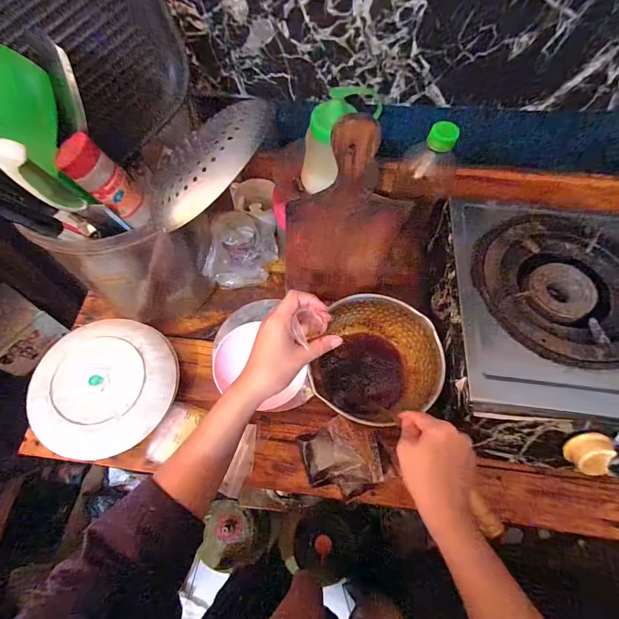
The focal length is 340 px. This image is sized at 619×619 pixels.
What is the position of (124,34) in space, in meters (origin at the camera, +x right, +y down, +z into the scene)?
(-0.208, -0.301, 0.381)

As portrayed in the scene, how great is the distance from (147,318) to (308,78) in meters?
0.428

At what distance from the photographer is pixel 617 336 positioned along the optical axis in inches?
18.56

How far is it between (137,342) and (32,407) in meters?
0.155

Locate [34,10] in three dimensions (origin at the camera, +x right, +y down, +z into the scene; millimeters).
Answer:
(-265, -285, 326)

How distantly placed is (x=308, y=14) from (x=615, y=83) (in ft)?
1.478

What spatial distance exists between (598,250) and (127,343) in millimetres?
682

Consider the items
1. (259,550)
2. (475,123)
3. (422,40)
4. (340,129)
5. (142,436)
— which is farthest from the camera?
(259,550)

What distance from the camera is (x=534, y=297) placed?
49.3 cm

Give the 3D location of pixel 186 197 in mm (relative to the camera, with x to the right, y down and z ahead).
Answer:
(-108, -94, 290)

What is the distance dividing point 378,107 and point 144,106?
347 mm

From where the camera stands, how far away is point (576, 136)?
0.606 metres

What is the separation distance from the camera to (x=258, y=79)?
0.519 m

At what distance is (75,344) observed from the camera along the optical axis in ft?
1.443

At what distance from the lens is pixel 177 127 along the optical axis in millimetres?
447

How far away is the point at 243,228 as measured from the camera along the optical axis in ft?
1.720

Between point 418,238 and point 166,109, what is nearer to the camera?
point 166,109

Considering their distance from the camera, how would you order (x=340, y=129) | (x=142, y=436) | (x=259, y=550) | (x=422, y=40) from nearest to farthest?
(x=340, y=129) < (x=142, y=436) < (x=422, y=40) < (x=259, y=550)

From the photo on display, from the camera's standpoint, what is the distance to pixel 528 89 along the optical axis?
54.6cm

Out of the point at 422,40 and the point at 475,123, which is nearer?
the point at 422,40

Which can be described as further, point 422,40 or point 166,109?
point 422,40

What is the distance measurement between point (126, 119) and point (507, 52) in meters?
0.510

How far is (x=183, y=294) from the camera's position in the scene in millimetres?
531
